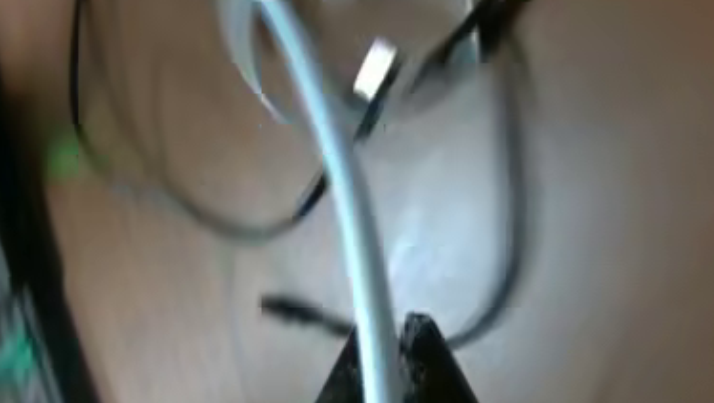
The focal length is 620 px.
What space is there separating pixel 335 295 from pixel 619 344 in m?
0.12

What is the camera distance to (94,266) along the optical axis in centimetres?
38.7

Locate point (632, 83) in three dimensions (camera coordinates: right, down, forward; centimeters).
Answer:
(8.8, -3.8, 19.2)

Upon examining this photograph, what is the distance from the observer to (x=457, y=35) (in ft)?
0.74

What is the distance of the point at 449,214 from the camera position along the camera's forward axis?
0.774 ft

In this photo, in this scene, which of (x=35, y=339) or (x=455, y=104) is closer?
(x=455, y=104)

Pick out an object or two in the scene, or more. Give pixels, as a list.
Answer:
- white cord [327, 146]

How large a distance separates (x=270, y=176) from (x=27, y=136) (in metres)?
0.23

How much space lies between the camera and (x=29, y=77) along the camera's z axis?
414mm

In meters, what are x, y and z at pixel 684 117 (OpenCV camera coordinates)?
(0.100, -0.026, 0.184)

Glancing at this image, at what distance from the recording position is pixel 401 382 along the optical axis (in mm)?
77

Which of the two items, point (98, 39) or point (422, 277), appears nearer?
point (422, 277)

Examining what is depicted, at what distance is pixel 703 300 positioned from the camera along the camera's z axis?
18.7cm

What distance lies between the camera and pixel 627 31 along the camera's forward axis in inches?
7.51

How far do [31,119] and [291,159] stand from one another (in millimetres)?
234

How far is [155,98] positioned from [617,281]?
25.0cm

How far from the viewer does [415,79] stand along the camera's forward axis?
0.783 feet

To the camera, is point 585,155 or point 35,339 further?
point 35,339
